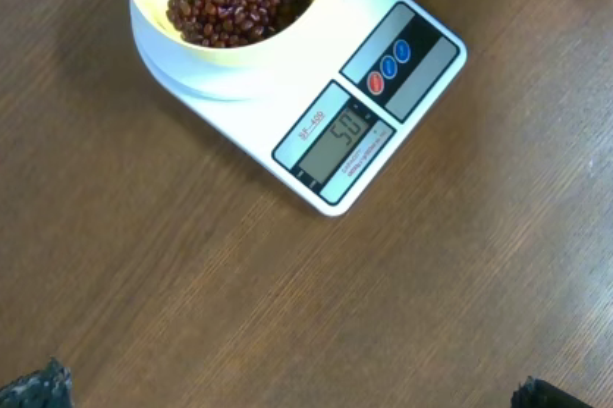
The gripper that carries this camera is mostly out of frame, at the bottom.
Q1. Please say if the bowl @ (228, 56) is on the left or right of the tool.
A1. Left.

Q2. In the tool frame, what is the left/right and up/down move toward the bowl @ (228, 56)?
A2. 3.9cm left and 4.3cm up.

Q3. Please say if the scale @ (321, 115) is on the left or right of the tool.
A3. Right.

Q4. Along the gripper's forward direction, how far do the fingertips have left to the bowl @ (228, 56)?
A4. 21.5cm.

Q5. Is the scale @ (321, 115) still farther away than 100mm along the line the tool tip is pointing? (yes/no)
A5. Yes.

